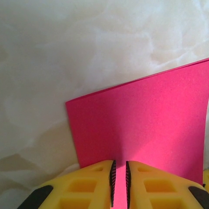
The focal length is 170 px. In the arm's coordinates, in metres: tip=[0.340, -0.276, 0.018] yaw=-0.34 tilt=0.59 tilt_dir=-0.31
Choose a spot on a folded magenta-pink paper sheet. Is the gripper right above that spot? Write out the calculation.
Folded magenta-pink paper sheet: pixel (143, 127)
Where the gripper would land: (119, 166)
Error right in the image ≈ 0.016 m
Error up in the image ≈ 0.021 m
Image right, in the arm's axes = (cos(yaw), sin(yaw)) = (cos(-0.34), sin(-0.34)) = (0.943, -0.333)
Image up, in the arm's axes = (-sin(yaw), cos(yaw)) = (0.333, 0.943)
Move = error right * image right + error up * image up = 0.016 * (0.943, -0.333) + 0.021 * (0.333, 0.943) = (0.022, 0.014) m
Goal = tip + move = (0.340, -0.276) + (0.022, 0.014) = (0.362, -0.262) m
Length of the move = sqrt(0.022^2 + 0.014^2) = 0.026 m
Lined up (within 0.02 m)? 0.026 >= 0.02, so no
